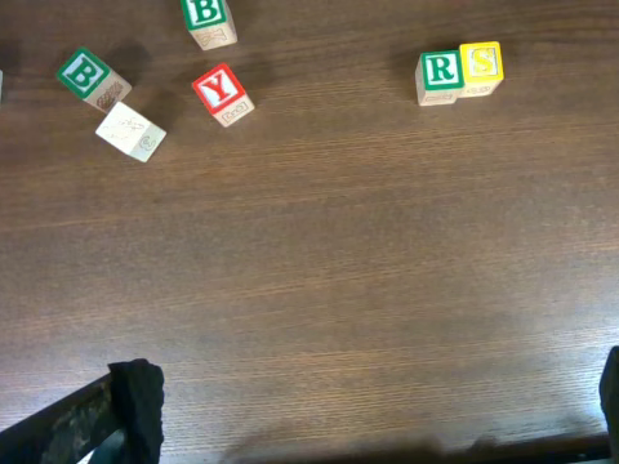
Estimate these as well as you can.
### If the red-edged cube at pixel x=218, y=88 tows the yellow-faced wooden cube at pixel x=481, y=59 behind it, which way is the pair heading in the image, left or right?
left

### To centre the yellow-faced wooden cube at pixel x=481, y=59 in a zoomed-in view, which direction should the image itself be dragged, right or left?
left

